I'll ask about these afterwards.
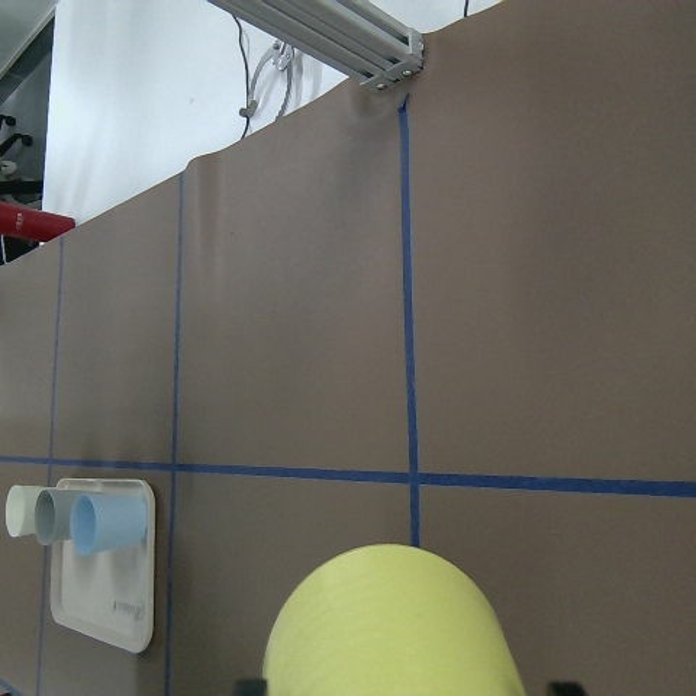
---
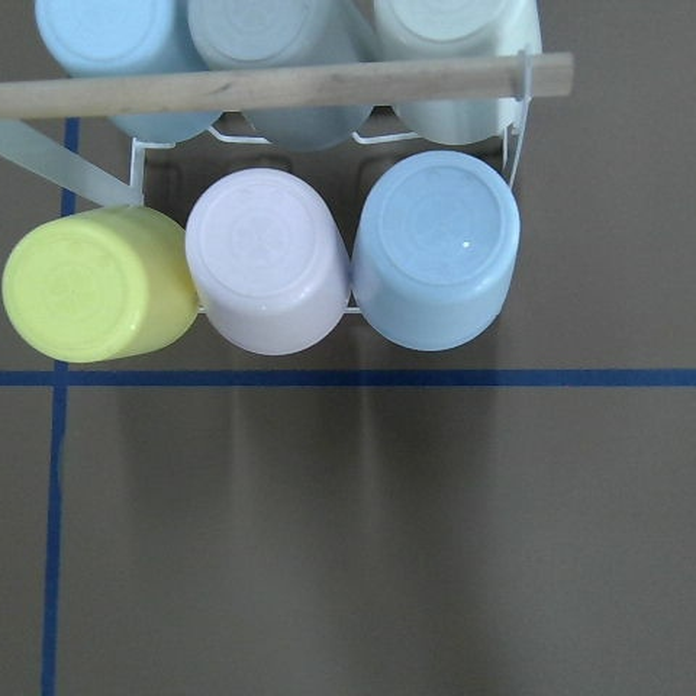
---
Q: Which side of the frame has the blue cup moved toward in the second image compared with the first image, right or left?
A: Right.
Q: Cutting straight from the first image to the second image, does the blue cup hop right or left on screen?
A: Right.
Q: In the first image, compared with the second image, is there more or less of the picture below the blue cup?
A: Less.
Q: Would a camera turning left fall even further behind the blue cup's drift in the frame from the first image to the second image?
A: Yes.
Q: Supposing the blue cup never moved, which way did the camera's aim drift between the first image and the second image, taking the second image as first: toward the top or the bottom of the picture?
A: The top.
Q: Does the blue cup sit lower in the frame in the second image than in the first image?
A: No.
